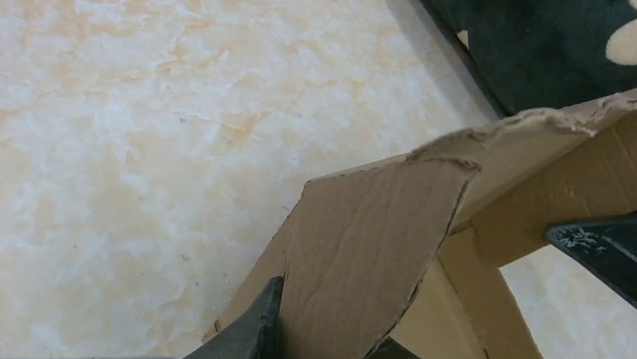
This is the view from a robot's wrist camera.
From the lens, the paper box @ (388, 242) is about 89mm away.
